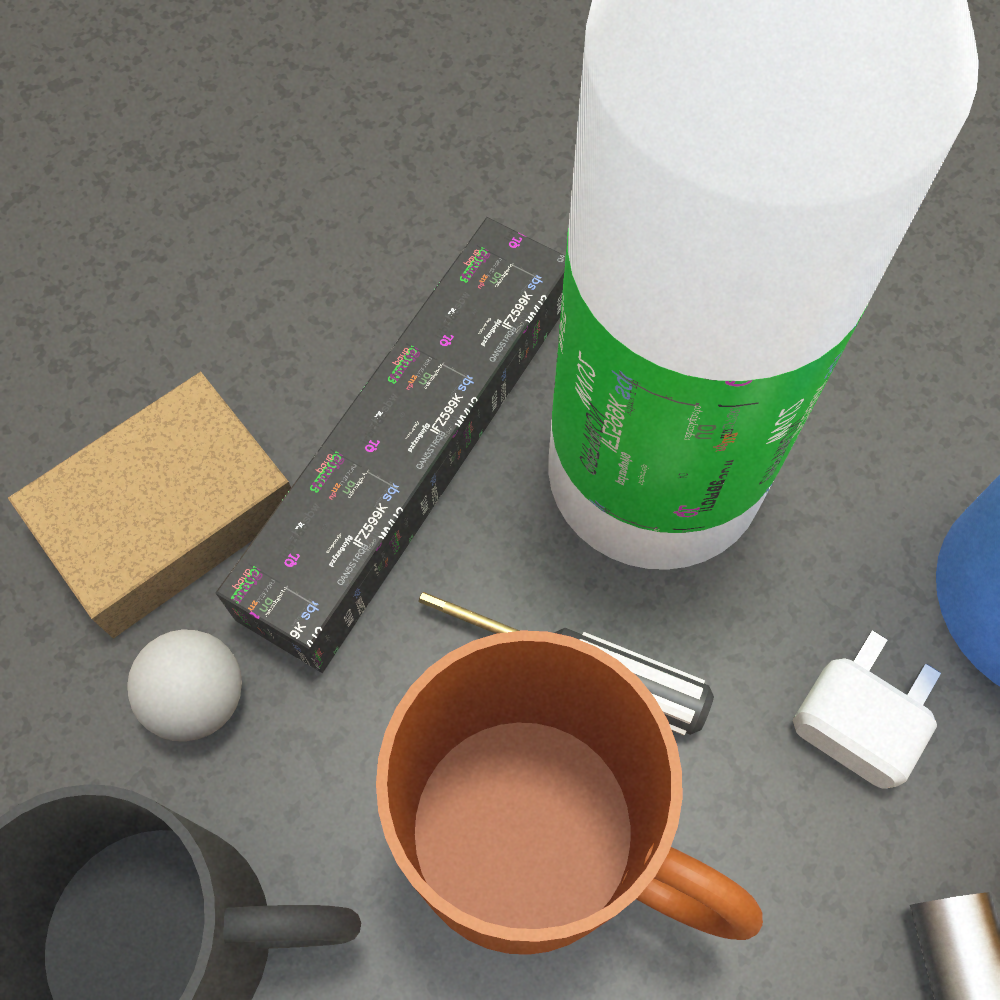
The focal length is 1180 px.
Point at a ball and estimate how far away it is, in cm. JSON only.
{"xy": [184, 685], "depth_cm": 40.7}
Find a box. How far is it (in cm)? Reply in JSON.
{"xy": [153, 504], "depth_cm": 44.5}
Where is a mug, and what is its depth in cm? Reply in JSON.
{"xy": [136, 904], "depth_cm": 41.3}
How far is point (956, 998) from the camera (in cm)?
38.4
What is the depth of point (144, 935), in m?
0.409
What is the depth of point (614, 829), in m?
0.422
